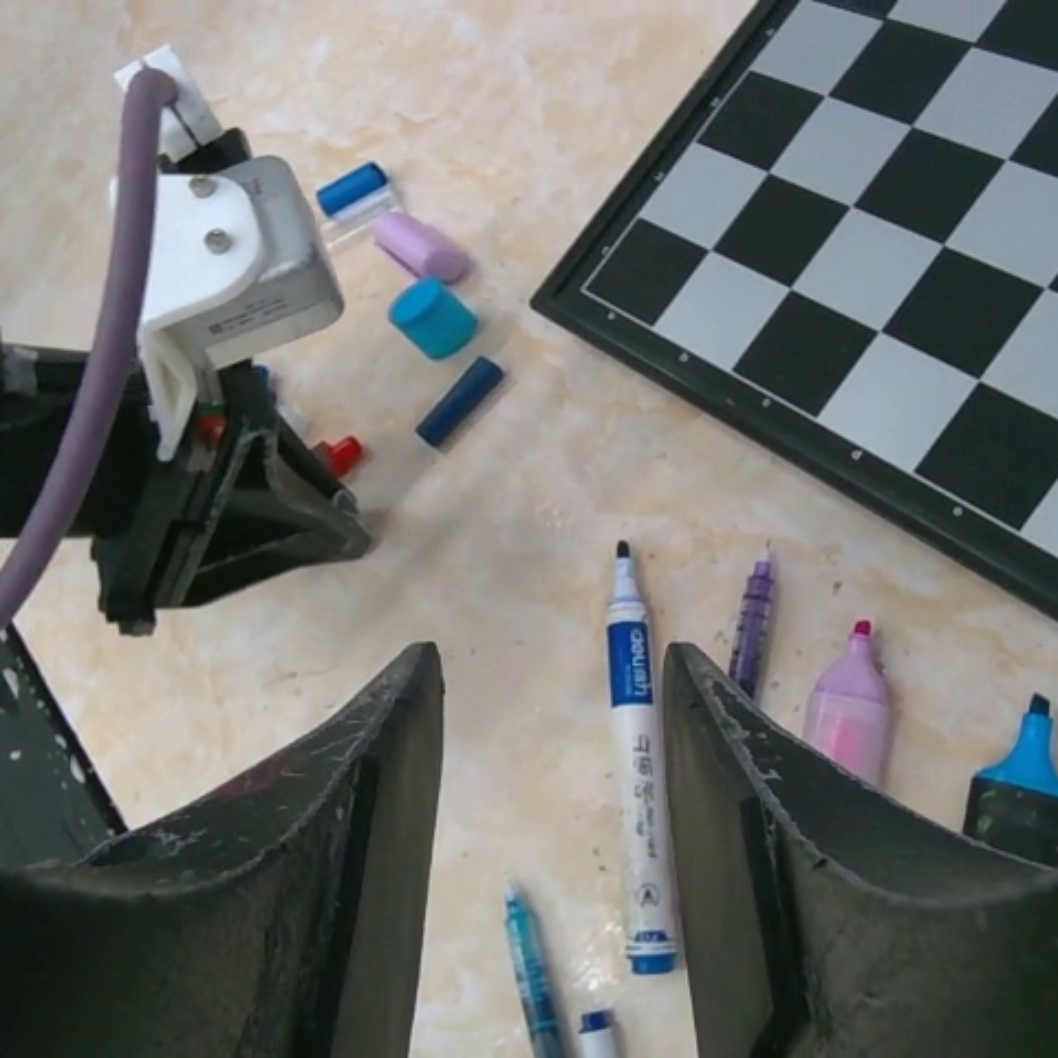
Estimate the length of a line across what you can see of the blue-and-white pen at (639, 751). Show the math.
Real span: about 13.9 cm
Edges: (625, 542), (655, 978)
Span in pixels = sqrt((655 - 625)^2 + (978 - 542)^2) = 437 px
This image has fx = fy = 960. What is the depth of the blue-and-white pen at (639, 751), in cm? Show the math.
Depth = focal length * real span / span in pixels = 960 * 13.9 / 437 = 30.5 cm
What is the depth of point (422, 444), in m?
0.392
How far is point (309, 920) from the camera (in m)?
0.067
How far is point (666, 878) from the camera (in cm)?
29.1
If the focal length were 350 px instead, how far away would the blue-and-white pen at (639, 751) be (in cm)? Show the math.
Depth = focal length * real span / span in pixels = 350 * 13.9 / 437 = 11.1 cm
